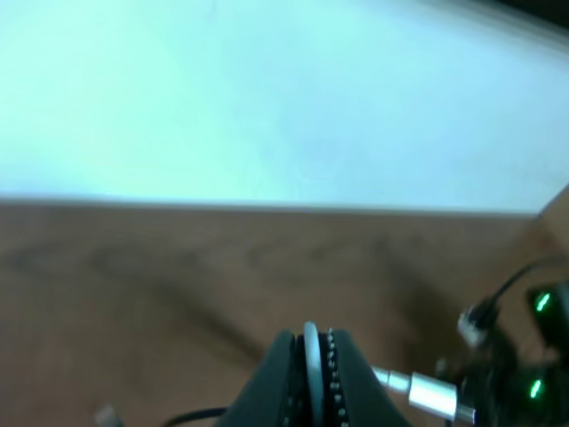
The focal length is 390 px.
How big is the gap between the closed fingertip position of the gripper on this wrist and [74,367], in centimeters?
41.2

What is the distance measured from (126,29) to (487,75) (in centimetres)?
50.1

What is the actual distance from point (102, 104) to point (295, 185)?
0.995ft

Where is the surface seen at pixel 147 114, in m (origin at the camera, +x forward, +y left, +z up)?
(0.485, 0.167, 0.122)

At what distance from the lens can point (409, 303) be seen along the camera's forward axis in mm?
617

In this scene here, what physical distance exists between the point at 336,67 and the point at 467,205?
0.507 metres

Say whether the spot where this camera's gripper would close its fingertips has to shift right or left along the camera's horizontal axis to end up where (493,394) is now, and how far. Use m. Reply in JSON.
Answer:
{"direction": "right", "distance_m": 0.201}

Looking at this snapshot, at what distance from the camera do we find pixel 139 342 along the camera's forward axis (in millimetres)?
452

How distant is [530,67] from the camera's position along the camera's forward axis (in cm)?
57.3

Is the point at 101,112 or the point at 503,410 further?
the point at 101,112

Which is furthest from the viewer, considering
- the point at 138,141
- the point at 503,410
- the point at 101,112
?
the point at 138,141

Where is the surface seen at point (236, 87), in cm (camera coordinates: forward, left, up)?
(48.5, 5.9, 15.7)

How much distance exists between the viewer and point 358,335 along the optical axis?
1.795ft

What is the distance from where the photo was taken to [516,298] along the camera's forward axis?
709 mm

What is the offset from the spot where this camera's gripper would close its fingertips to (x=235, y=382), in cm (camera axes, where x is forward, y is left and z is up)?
(35.8, 6.3, -16.3)

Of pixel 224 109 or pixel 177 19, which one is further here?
pixel 224 109

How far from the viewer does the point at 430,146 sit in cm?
65.3

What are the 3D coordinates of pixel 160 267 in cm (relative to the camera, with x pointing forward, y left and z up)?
(52.5, 16.3, -7.2)

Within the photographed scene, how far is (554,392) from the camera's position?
1.082 feet

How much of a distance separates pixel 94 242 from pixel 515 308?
2.340ft

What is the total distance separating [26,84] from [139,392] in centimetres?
34.8

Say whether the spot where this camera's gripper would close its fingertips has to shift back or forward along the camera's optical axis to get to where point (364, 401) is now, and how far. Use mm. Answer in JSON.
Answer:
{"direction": "back", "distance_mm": 35}

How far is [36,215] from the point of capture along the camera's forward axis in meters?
0.521

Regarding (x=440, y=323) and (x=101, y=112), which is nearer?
(x=101, y=112)

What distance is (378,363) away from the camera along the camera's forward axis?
0.526 meters

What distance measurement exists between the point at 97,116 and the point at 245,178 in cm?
21.6

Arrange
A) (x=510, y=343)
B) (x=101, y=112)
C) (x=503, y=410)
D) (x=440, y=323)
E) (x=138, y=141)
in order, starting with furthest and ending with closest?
1. (x=440, y=323)
2. (x=138, y=141)
3. (x=101, y=112)
4. (x=510, y=343)
5. (x=503, y=410)
